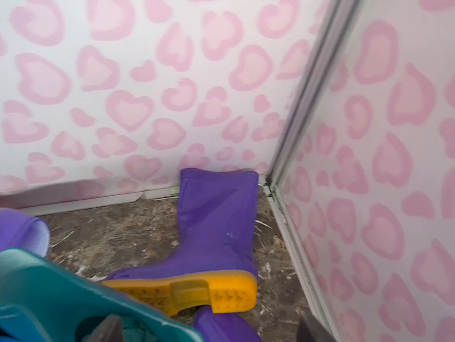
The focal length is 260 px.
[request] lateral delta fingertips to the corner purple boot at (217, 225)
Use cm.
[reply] Right by 1.4 cm.
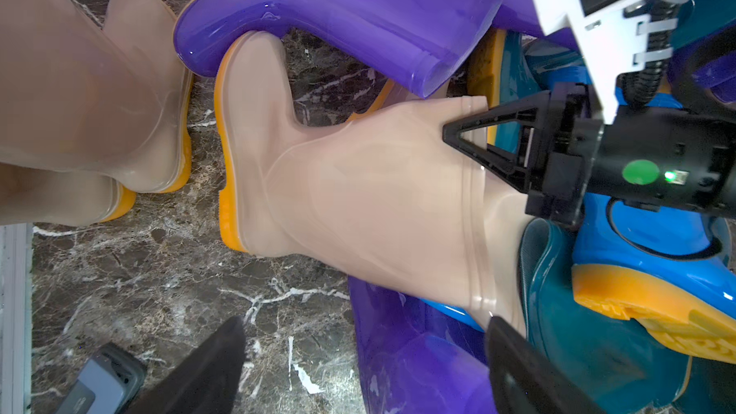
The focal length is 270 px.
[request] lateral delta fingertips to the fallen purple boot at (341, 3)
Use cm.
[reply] Left by 2.5 cm.
